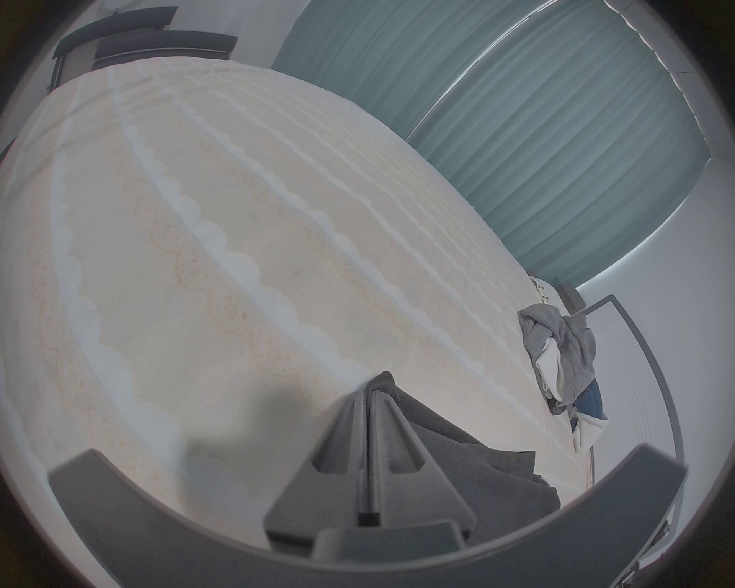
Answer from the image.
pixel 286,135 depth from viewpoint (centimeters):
19.7
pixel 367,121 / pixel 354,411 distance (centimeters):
94.2
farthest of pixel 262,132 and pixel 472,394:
pixel 262,132
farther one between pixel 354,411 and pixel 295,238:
pixel 295,238
